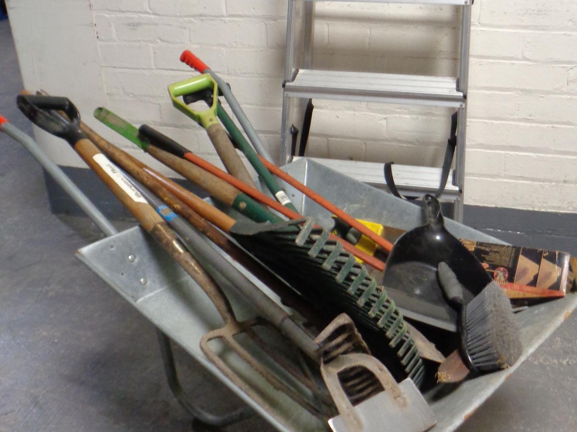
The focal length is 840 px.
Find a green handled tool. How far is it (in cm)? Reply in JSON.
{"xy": [189, 170], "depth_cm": 201.5}
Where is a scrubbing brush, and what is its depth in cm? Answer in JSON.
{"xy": [480, 329], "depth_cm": 163.9}
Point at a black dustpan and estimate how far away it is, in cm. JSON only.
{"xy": [424, 265], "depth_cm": 189.7}
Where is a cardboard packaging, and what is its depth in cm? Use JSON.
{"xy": [530, 270], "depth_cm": 184.8}
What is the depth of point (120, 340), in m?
2.416
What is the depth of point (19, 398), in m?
2.195
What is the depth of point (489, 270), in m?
1.899
